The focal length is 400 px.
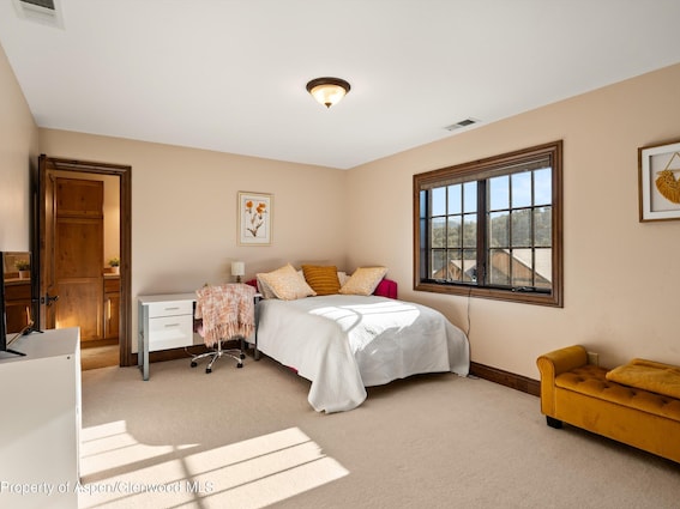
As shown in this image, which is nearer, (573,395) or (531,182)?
(573,395)

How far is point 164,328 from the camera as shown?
3.96m

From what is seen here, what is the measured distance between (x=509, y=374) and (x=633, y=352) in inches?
42.2

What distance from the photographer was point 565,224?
130 inches

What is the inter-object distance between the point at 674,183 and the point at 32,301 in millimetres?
4175

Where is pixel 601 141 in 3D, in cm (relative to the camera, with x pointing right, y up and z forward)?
(201, 87, 308)

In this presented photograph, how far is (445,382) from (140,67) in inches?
143

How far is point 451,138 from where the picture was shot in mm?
4291

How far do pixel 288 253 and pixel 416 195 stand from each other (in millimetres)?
1911

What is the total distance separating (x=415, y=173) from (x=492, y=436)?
2998 mm

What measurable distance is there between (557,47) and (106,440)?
3.84 metres

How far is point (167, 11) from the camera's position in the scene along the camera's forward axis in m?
2.08

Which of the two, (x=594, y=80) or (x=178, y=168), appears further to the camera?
(x=178, y=168)

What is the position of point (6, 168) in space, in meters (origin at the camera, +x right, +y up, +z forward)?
(-2.12, 0.55, 2.50)

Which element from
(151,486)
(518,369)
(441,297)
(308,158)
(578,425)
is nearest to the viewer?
(151,486)

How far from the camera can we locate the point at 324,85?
2864 millimetres

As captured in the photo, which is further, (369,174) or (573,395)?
(369,174)

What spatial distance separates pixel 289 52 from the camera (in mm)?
2496

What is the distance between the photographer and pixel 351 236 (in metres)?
5.84

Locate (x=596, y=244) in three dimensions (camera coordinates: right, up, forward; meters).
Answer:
(1.99, 0.07, 3.11)

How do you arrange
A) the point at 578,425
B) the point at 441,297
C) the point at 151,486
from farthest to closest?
the point at 441,297
the point at 578,425
the point at 151,486

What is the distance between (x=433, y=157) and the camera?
14.8ft

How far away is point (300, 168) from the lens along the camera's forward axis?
5580mm
